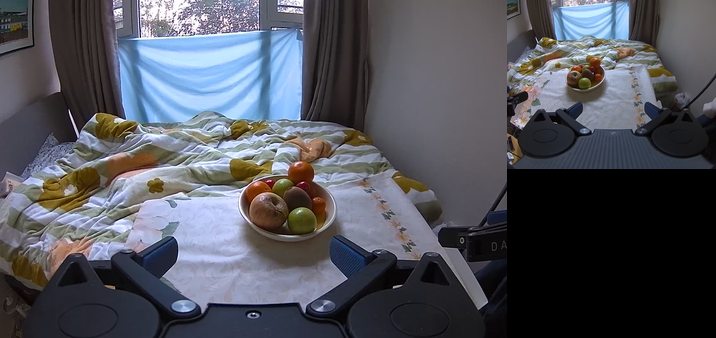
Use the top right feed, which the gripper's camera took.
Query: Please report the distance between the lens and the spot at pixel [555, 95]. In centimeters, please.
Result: Approximately 39.2 centimeters.
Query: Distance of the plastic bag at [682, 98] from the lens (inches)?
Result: Approximately 26.4 inches.
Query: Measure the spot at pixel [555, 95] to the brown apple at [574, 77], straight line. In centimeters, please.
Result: Approximately 13.0 centimeters.
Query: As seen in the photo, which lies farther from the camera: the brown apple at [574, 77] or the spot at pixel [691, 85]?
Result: The spot at pixel [691, 85].
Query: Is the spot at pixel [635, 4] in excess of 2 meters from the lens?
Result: No.
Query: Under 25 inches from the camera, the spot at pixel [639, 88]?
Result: Yes.
